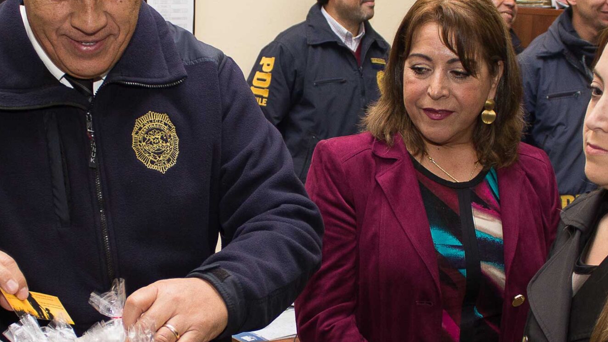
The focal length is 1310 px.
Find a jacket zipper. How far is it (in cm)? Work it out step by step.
Position in the image: (98, 176)
Opposite edges: (108, 282), (120, 82)
Apparent size = √((120 − 108)² + (282 − 82)²) = 200 px
Real size ≈ 24.3 cm
Depth = focal length × real size / apparent size = 1310 × 24.3 / 200 = 159.2 cm
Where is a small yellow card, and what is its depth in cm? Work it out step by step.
Position in the image: (40, 306)
Opposite edges: (2, 294), (74, 321)
Apparent size = √((74 − 2)² + (321 − 294)²) = 77 px
Real size ≈ 8.5 cm
Depth = focal length × real size / apparent size = 1310 × 8.5 / 77 = 144.6 cm
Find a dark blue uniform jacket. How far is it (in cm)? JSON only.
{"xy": [82, 187], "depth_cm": 159.4}
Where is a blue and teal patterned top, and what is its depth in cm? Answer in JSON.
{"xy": [466, 283], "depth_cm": 189.1}
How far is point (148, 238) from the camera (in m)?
1.611
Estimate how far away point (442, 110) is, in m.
1.976
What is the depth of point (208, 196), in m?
1.648
